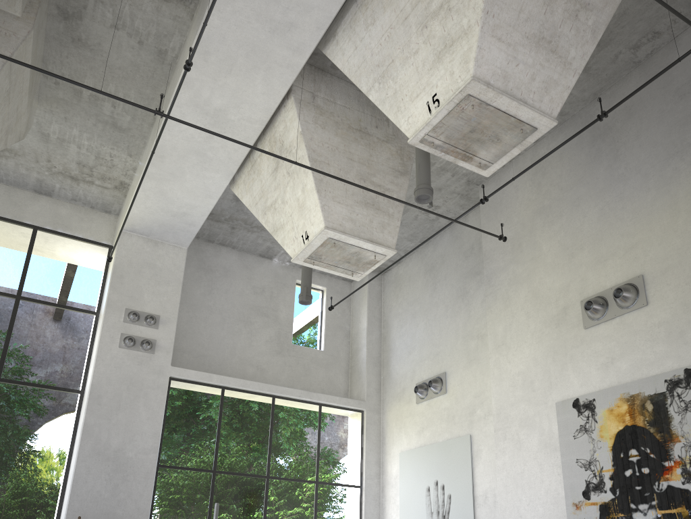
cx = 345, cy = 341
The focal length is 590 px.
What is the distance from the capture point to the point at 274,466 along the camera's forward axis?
1220 inches

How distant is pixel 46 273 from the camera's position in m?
57.7

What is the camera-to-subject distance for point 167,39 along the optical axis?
8.67 metres

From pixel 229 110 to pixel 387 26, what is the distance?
3.06 m

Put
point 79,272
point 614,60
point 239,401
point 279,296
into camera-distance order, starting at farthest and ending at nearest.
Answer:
point 79,272
point 239,401
point 279,296
point 614,60

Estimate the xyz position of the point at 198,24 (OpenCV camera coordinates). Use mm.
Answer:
(-1910, -4125, 7713)

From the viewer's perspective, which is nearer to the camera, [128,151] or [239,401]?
[128,151]

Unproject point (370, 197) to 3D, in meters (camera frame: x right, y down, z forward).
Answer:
(0.38, -2.14, 8.81)

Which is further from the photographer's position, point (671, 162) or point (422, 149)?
point (671, 162)

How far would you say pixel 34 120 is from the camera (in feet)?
33.9

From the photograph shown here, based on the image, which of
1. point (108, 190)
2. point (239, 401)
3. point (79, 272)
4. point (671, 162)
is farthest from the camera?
point (79, 272)

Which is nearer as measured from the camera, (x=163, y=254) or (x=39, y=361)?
(x=163, y=254)

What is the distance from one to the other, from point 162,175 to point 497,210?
6126mm

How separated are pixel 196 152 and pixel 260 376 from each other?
5500mm

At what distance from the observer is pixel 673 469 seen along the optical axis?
7130 millimetres

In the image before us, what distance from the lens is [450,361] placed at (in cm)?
1214

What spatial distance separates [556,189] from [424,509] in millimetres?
6496

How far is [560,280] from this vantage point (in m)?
9.35

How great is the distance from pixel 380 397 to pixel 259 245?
464cm

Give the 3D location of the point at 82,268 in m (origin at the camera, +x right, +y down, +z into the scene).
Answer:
(-26.38, -7.36, 59.50)

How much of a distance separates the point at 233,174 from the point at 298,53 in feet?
9.67

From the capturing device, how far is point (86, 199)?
41.1ft

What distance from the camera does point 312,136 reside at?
8.59 m
